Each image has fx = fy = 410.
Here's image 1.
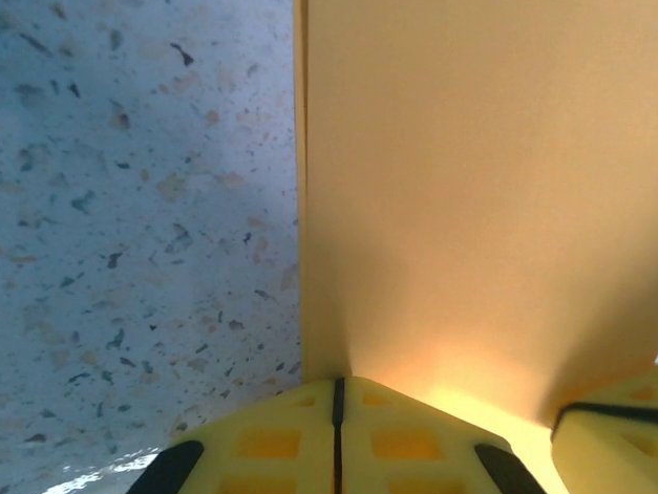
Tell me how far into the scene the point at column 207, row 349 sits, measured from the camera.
The camera is 7.5 centimeters from the point at column 207, row 349.
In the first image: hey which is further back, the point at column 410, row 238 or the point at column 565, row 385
I think the point at column 565, row 385.
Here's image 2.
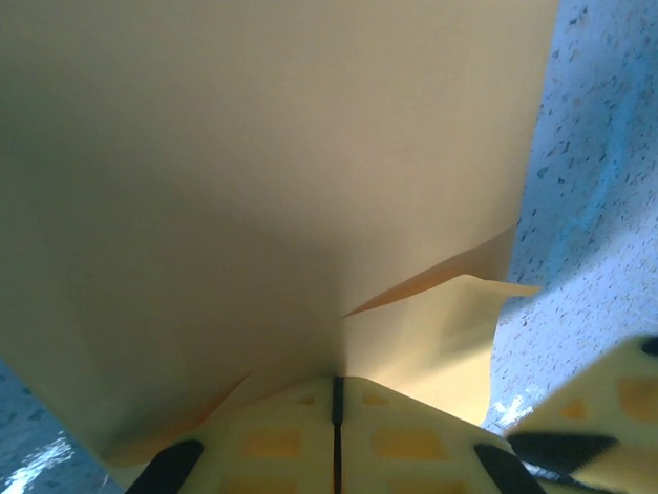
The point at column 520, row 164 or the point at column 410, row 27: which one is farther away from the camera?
The point at column 520, row 164, by depth.
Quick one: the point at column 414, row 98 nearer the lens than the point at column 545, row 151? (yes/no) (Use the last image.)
Yes
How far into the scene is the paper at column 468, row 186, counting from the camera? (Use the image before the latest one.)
7.9 centimeters, roughly.
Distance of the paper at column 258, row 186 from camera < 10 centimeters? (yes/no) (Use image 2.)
Yes
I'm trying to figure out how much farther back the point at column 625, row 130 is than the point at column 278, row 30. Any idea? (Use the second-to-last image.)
Close to 2.4 centimeters.
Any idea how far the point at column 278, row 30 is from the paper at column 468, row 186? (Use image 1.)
Roughly 4.4 centimeters in a straight line.
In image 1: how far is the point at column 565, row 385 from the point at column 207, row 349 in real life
Close to 9.5 centimeters.
